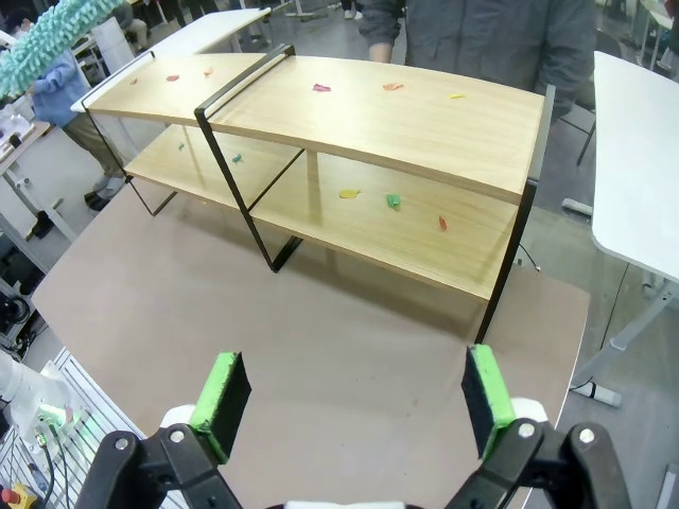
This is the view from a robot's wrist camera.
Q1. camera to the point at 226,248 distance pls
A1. Close to 31.1 in.

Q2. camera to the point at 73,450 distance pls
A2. Close to 26.8 in.

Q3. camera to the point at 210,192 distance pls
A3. Close to 25.8 in.

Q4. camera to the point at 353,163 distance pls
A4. Close to 25.3 in.

